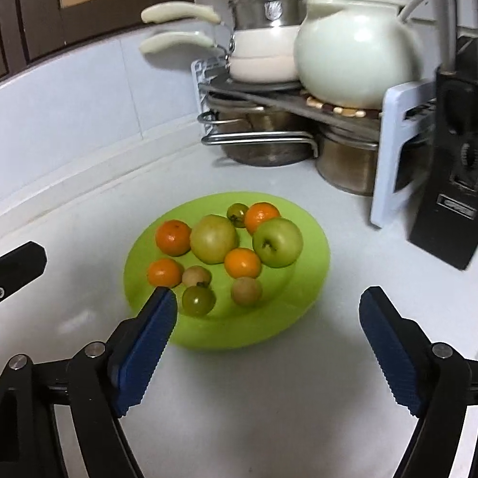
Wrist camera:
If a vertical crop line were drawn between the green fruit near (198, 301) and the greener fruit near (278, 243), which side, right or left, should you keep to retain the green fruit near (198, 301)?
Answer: Left
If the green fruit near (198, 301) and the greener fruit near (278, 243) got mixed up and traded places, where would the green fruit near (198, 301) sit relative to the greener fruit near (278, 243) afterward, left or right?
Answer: Right
